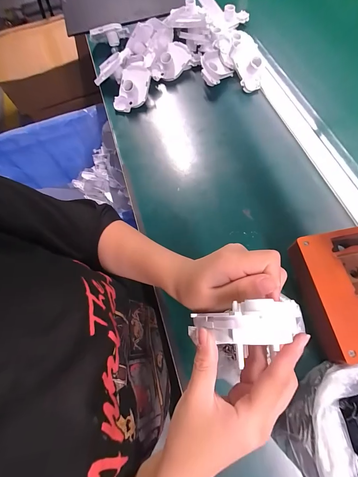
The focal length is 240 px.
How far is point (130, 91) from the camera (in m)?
0.509
